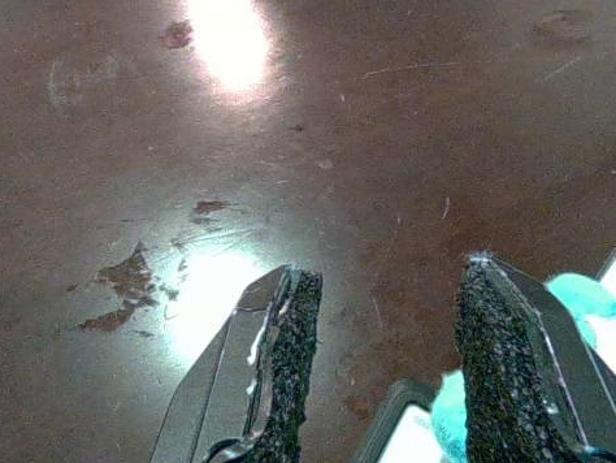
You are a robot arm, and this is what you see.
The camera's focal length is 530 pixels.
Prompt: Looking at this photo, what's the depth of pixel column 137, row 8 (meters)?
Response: ~0.320 m

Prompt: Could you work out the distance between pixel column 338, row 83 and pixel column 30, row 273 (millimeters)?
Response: ~168 mm

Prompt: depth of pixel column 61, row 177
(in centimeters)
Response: ~24.3 cm

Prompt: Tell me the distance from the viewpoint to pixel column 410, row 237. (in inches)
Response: ~8.6 in

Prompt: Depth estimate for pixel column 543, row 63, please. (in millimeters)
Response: ~276 mm

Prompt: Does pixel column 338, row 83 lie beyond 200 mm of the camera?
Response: yes

